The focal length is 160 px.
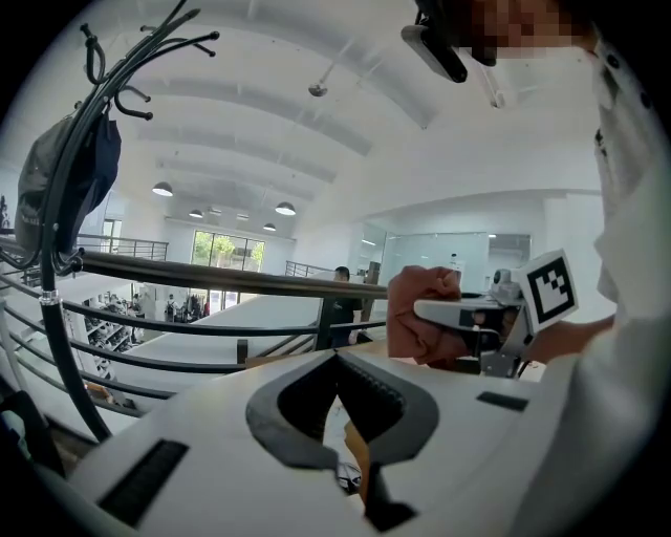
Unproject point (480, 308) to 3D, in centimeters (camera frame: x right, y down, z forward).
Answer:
(15.3, 4.0, 13.1)

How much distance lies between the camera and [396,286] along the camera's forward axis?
0.719 feet

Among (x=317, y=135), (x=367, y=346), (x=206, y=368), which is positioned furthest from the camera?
(x=317, y=135)

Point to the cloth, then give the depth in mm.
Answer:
(404, 326), 195 mm

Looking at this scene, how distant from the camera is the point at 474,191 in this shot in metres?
1.448

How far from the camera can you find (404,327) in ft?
0.637

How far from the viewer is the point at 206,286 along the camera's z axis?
45.7 cm

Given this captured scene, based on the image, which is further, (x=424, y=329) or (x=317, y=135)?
(x=317, y=135)

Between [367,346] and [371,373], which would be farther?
[367,346]

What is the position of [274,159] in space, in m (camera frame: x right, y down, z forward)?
(-1.694, -3.057, 3.649)

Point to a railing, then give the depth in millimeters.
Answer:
(211, 275), 457 millimeters

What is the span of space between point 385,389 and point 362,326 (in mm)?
885

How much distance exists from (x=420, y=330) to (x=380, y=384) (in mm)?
137

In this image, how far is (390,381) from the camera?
6.7 centimetres

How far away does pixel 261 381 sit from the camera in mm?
64

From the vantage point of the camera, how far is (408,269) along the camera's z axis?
0.218 metres

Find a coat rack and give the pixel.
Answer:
(49, 233)

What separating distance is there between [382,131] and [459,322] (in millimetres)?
3785

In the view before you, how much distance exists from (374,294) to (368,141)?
3635 mm

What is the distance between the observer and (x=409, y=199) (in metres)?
2.295
